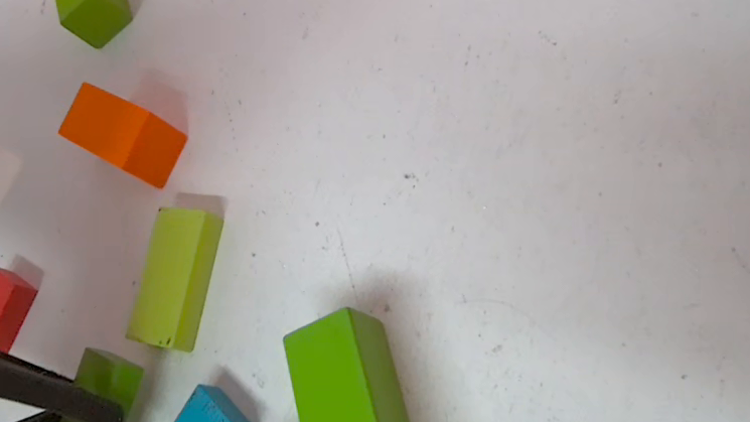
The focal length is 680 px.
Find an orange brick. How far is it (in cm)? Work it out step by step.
Position in the image: (120, 132)
Endpoints: (71, 107), (175, 162)
Apparent span = sqrt((175 - 71)**2 + (162 - 107)**2) = 118 px
True span ~ 6.3 cm
Depth = focal length * true span / apparent span = 680 * 6.3 / 118 = 36.3 cm
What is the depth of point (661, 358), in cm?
21.7
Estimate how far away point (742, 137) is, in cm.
22.6
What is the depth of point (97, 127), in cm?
34.4
